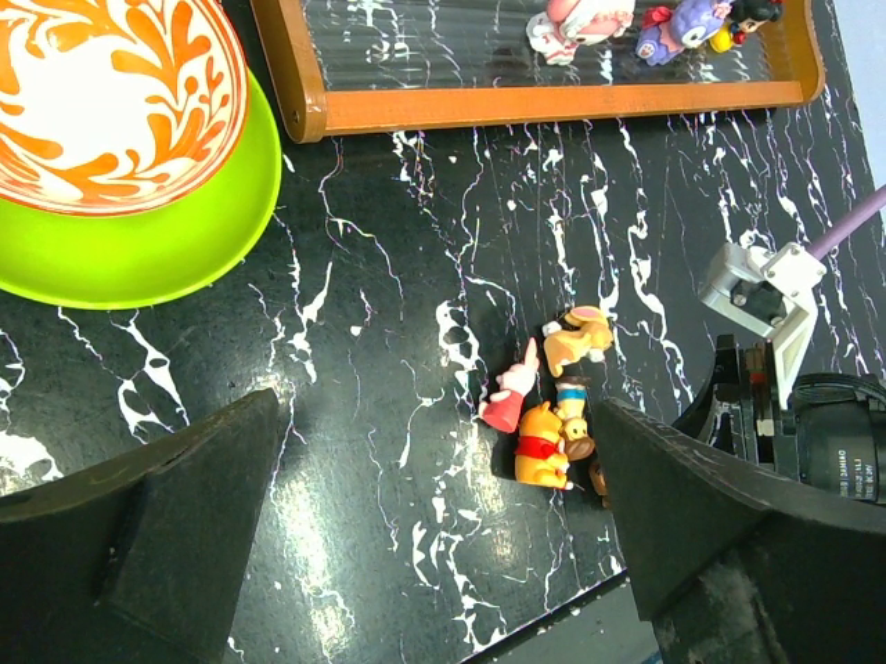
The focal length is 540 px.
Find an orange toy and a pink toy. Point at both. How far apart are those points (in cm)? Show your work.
Orange toy: at (543, 464), depth ≈ 31.1 cm
Pink toy: at (571, 24), depth ≈ 31.0 cm
Offset across the image ≈ 25.5 cm
Depth offset = 31.1 - 31.0 = 0.1 cm
Straight-line distance = √(offset across the image² + depth offset²) = √(25.5² + 0.1²) = 25.5 cm
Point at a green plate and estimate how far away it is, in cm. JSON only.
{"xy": [146, 259], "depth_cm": 24.3}
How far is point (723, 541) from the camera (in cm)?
8.2
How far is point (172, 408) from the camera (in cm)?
24.7
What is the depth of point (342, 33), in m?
0.306
